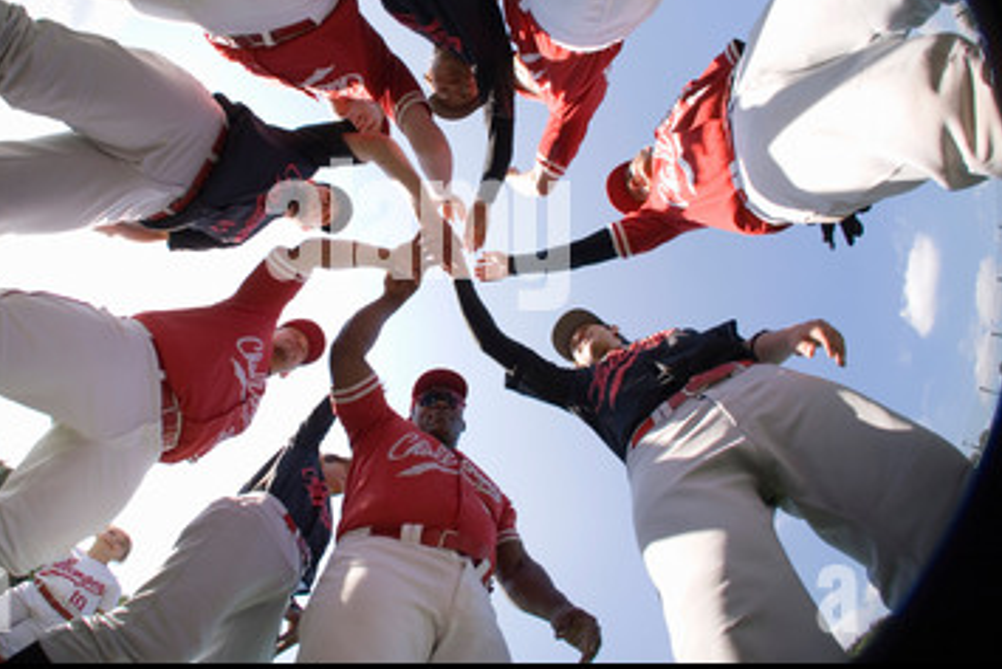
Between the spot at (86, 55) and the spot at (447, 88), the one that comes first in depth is the spot at (86, 55).
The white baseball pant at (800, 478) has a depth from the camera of 1.32 m.
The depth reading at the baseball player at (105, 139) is 1.43 m.
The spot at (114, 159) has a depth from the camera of 1.49 m.
